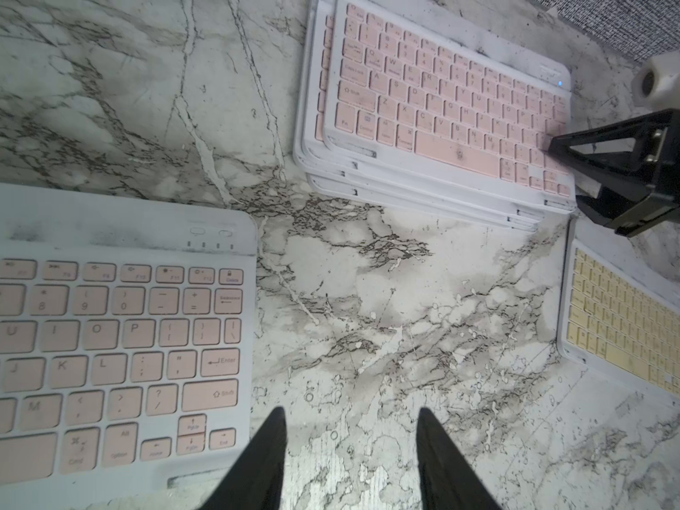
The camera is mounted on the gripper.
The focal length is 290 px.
- Point (107, 319) and point (432, 327): which of them is farther from the lens?
- Point (432, 327).
- What's the distance from my viewpoint to point (654, 335) in centimeters? A rough figure will do. Say it as you would aloud.
- Thirty-four centimetres.
- farther from camera: point (625, 144) or point (117, 287)?
- Point (625, 144).
